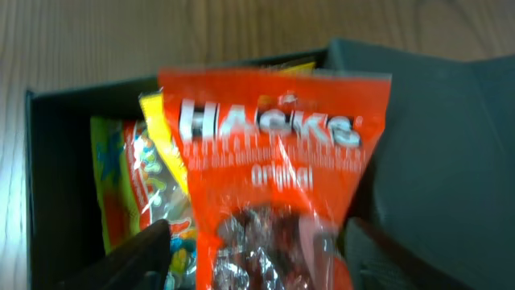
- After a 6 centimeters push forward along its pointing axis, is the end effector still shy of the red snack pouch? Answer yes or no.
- no
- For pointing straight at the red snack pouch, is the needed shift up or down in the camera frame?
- Move the hand up.
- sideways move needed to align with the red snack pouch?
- Something like 0.9 centimeters to the right.
